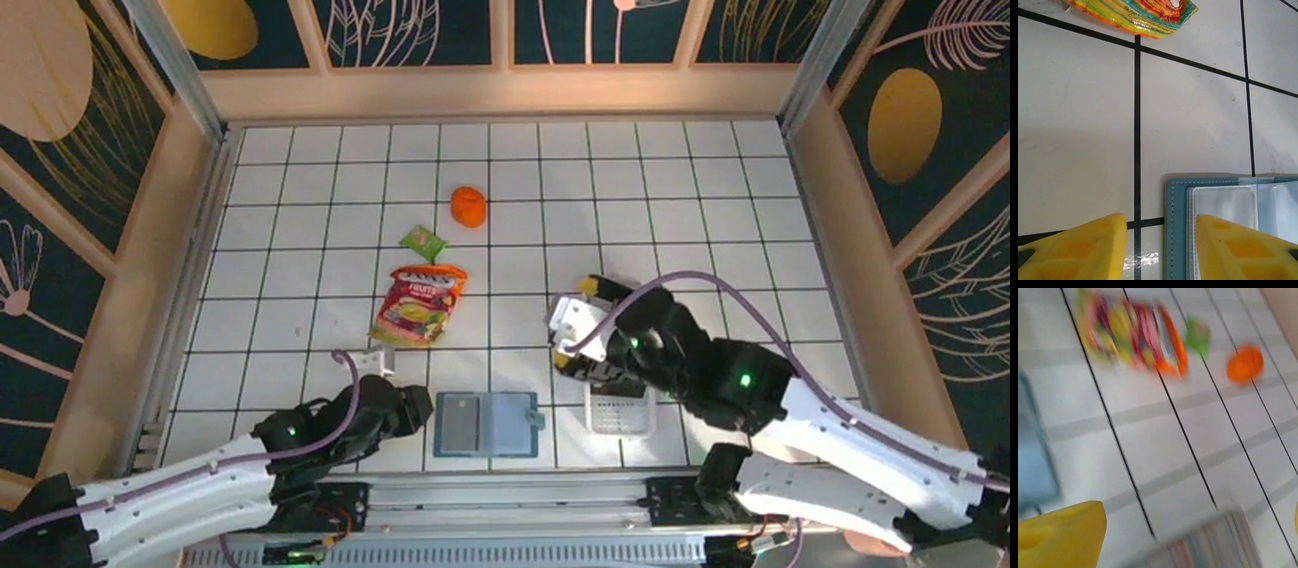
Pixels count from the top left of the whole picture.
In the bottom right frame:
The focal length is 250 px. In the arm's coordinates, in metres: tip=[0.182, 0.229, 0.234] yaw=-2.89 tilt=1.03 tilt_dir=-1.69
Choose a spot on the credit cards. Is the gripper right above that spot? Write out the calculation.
Credit cards: at (1207, 548)
Spot straight below the gripper: (1093, 534)
Error right in the image ≈ 0.109 m
Error up in the image ≈ -0.016 m
Image right, in the arm's axes = (cos(yaw), sin(yaw)) = (cos(-2.89), sin(-2.89)) = (-0.969, -0.249)
Image up, in the arm's axes = (-sin(yaw), cos(yaw)) = (0.249, -0.969)
Move = error right × image right + error up × image up = 0.109 × (-0.969, -0.249) + (-0.016) × (0.249, -0.969) = (-0.110, -0.012) m
Goal = tip + move = (0.182, 0.229) + (-0.110, -0.012) = (0.072, 0.217) m
Distance to move = √((-0.110)² + (-0.012)²) = 0.111 m
Lined up (within 0.02 m)? 0.111 ≥ 0.02, so no
